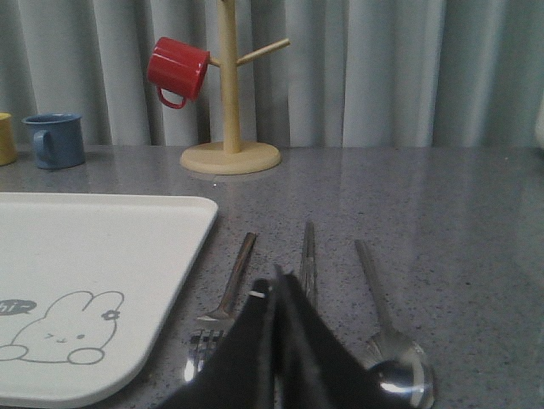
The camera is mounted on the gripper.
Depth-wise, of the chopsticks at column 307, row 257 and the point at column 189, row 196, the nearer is the chopsticks at column 307, row 257.
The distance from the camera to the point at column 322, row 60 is 688 mm.
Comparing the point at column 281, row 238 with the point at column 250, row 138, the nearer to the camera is the point at column 281, row 238.
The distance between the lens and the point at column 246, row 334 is 83 mm.
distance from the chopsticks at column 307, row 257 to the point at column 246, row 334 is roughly 269 mm
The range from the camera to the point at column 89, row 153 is 686 mm.
